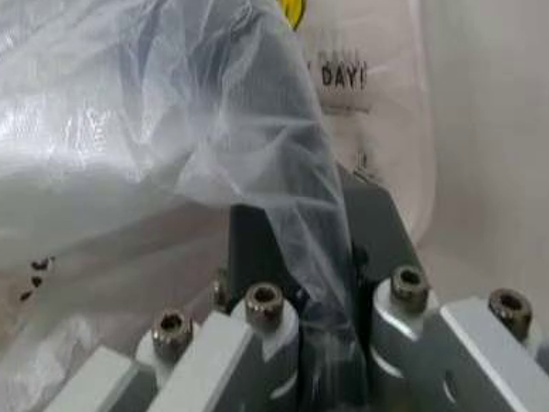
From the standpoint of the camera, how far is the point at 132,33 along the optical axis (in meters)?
0.119

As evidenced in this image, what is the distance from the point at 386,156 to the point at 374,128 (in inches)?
0.79

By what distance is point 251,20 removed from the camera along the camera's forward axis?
0.112m

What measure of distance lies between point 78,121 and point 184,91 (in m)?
0.031

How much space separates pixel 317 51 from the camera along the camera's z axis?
40.2 cm

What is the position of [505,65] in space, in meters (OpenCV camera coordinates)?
(0.187, -0.085, 0.378)

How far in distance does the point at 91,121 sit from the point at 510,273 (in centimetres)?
43.5

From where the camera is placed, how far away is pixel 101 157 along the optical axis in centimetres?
11.7

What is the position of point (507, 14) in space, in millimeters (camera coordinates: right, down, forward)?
(181, -112, 362)

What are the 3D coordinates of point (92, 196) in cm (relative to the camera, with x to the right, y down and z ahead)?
(-4.9, -0.2, 12.0)

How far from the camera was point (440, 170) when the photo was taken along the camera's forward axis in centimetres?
43.9

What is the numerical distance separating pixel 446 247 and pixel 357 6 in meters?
0.220

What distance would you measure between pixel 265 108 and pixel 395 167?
283mm

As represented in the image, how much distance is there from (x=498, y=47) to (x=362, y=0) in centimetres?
12.1

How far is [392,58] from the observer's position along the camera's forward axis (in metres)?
0.341

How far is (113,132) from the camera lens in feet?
0.386

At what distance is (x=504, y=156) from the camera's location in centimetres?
40.8

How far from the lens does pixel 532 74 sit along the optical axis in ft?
1.220
